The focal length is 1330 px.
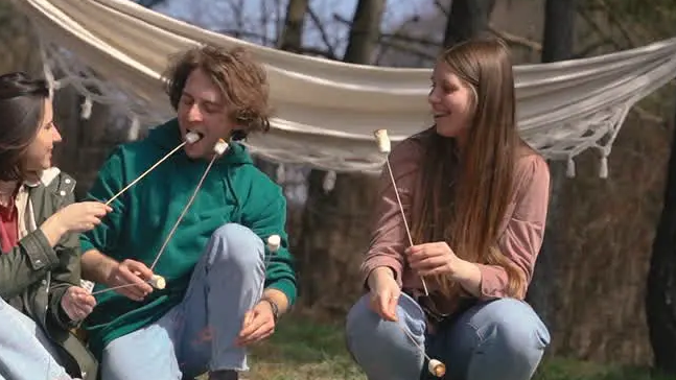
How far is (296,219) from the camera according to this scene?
8.76 meters

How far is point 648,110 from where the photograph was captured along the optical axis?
9.53 m

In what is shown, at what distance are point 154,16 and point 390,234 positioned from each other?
1399 mm

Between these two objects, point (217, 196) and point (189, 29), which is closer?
point (217, 196)

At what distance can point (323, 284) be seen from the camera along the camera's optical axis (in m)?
8.58

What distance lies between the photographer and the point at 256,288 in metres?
3.07

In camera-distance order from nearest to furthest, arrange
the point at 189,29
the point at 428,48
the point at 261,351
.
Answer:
1. the point at 189,29
2. the point at 261,351
3. the point at 428,48

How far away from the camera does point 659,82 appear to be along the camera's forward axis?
440 cm

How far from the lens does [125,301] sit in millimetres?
3203

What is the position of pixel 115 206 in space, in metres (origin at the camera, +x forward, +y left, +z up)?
(3.24, 0.55, -0.04)

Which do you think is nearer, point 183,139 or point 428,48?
point 183,139

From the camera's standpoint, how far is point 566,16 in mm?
5671

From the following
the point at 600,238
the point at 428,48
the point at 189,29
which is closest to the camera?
the point at 189,29

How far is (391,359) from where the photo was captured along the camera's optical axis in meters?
2.98

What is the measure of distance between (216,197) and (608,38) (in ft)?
18.9

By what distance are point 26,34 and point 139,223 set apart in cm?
531

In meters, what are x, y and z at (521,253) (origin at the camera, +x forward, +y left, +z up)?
(3.05, -0.42, -0.14)

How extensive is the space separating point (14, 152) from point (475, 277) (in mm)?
1062

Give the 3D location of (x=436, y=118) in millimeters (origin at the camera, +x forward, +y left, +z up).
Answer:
(3098, -225, 164)

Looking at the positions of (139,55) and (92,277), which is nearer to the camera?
(92,277)

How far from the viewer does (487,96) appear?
3.06 metres

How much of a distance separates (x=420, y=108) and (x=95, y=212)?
1536mm

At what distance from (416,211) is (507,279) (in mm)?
271
